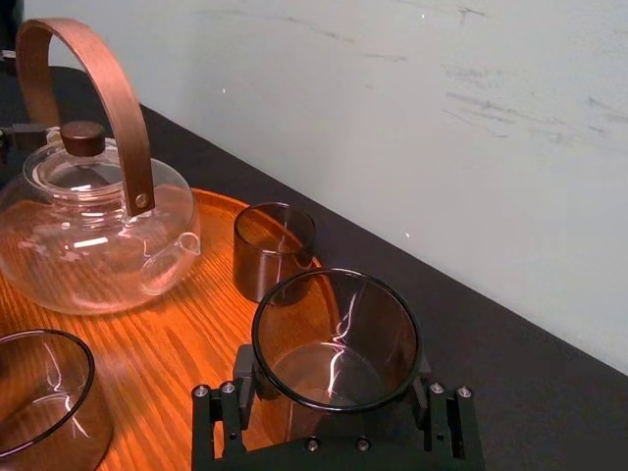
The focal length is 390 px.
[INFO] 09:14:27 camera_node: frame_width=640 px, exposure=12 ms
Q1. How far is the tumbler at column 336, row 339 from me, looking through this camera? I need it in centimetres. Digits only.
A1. 20.0

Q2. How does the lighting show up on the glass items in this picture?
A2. Bright streaks of reflected light show on the glass.

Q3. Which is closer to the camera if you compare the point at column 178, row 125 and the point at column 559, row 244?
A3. point at column 559, row 244

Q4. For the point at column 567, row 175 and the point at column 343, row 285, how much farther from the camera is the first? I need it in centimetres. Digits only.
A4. 11.1

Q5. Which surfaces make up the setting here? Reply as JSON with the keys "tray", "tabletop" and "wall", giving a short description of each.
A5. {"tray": "round, orange-brown with wood grain", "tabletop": "black", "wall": "pale grey with scuff marks"}

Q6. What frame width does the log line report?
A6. 640 px

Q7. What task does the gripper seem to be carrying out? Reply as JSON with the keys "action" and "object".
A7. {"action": "holding or grasping", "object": "tinted glass cup"}

